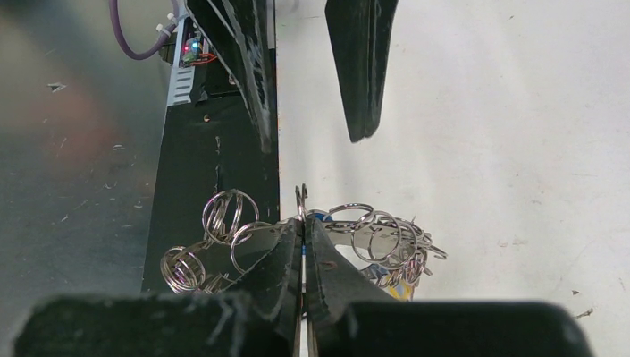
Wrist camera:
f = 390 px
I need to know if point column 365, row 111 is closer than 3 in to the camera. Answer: no
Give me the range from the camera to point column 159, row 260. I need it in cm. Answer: 34.9 cm
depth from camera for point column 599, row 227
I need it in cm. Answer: 32.1 cm
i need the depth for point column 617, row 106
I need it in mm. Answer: 371 mm
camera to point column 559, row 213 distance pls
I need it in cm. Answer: 33.0 cm
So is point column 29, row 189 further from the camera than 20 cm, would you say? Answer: yes
